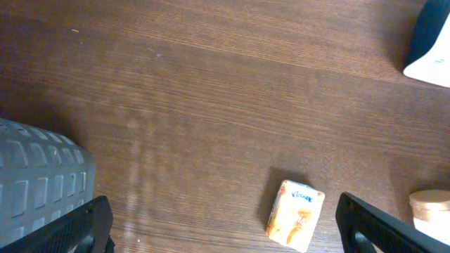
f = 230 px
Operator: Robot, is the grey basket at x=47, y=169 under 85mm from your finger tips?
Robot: no
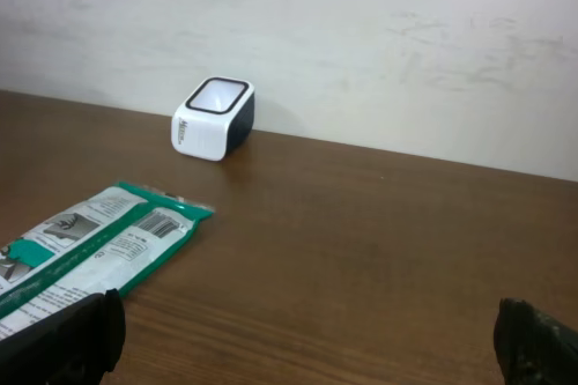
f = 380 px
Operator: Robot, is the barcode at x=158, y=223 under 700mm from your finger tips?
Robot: yes
